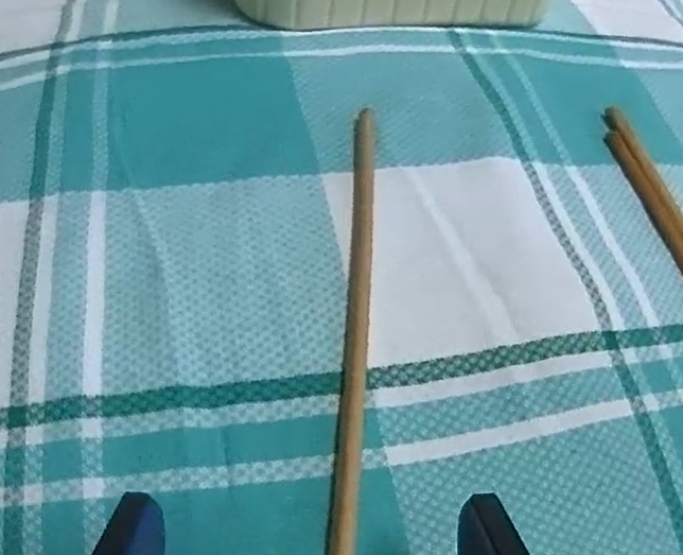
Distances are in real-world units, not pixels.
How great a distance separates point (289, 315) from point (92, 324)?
0.184 feet

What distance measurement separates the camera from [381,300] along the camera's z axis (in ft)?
0.630

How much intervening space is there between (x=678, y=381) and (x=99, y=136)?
21.4 centimetres

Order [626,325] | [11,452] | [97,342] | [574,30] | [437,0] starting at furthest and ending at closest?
[574,30] > [437,0] > [626,325] > [97,342] > [11,452]

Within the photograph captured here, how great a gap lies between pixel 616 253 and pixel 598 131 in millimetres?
70

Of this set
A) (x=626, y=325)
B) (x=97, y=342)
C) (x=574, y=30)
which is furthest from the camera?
(x=574, y=30)

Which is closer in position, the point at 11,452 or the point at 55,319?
the point at 11,452

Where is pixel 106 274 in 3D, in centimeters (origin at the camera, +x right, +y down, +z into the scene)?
(-7.0, -0.2, 18.7)

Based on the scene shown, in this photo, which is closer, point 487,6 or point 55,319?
point 55,319

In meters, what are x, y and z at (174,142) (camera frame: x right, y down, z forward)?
(-0.058, -0.048, 0.223)

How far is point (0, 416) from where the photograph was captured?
15.5 centimetres

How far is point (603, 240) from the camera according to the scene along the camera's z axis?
222mm

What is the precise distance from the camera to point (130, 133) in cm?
22.4

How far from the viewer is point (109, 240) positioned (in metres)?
0.194

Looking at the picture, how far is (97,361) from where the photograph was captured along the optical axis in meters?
0.169

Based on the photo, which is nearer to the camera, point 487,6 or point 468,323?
point 468,323

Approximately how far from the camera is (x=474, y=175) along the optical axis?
0.229m

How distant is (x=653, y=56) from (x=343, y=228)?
224 mm

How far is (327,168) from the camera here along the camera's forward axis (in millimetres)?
223

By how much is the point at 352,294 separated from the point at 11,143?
137mm

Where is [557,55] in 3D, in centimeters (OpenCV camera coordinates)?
(10.4, -10.8, 29.2)

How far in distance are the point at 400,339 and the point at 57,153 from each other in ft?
0.443

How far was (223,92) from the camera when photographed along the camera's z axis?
0.793 feet
